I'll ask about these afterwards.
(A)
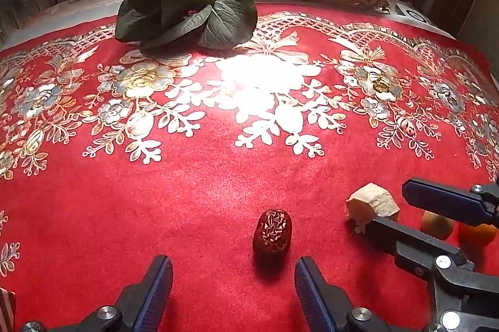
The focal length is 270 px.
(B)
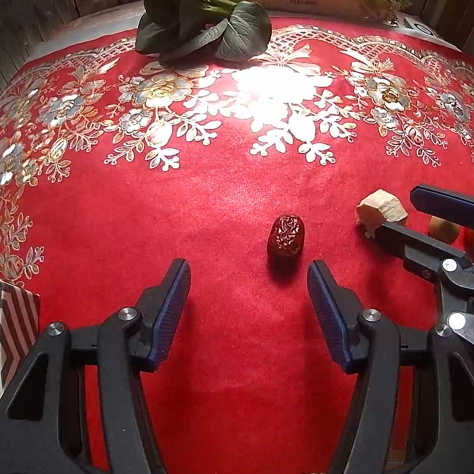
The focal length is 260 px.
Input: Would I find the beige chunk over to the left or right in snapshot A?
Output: Right
